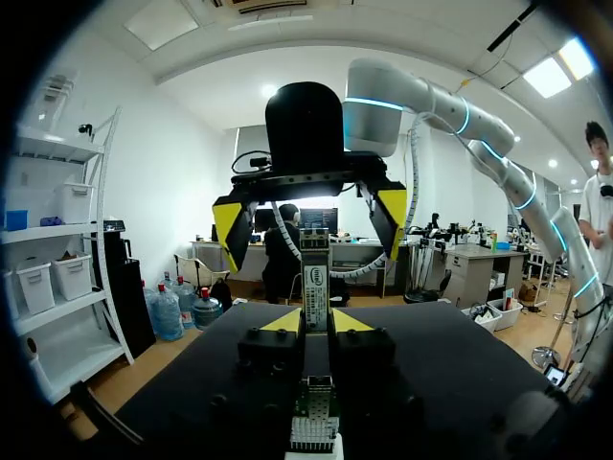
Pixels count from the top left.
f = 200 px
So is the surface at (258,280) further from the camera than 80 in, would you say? Yes.
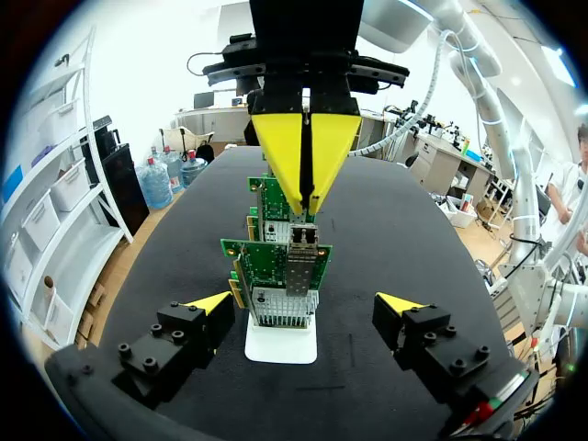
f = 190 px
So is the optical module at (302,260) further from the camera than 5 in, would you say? No.
